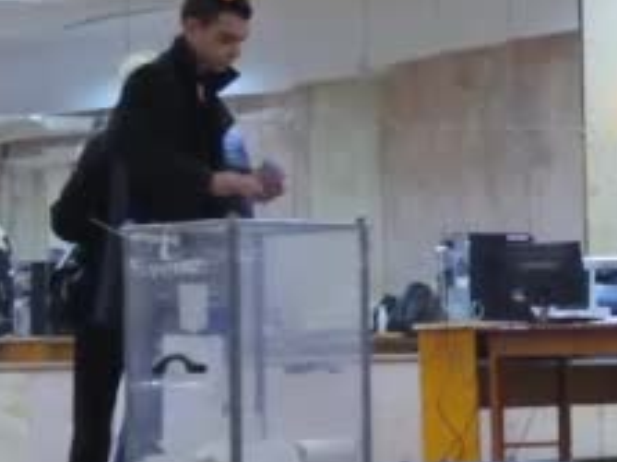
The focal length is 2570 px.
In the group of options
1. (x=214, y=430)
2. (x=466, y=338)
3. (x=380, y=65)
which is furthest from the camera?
(x=380, y=65)

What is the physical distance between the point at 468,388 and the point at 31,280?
2.36 m

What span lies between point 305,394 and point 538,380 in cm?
565

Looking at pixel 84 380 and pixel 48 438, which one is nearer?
pixel 84 380

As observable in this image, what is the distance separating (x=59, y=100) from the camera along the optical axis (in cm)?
1271

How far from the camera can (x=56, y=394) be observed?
42.5ft

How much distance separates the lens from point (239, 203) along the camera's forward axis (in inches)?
292

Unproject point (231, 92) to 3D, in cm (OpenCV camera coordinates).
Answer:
(-41, -73, 1356)

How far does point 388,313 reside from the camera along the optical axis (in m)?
13.8

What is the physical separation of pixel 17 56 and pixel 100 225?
5246 mm

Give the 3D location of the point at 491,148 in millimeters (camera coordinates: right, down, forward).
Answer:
(1014, -462, 14238)

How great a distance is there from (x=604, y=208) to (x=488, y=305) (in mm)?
2673

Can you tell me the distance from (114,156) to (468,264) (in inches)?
203

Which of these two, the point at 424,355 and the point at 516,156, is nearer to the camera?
the point at 424,355

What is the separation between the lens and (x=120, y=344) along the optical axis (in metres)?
7.62

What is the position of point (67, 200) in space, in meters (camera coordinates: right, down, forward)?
(-0.71, -0.09, 7.61)

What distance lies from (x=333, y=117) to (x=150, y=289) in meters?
6.62

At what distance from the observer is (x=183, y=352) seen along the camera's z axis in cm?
701

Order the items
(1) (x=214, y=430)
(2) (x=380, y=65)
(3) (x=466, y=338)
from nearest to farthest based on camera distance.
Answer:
(1) (x=214, y=430) < (3) (x=466, y=338) < (2) (x=380, y=65)

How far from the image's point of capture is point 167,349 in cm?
704

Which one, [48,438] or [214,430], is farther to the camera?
[48,438]

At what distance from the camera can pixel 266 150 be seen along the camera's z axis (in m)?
13.4

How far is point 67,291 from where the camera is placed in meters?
7.67
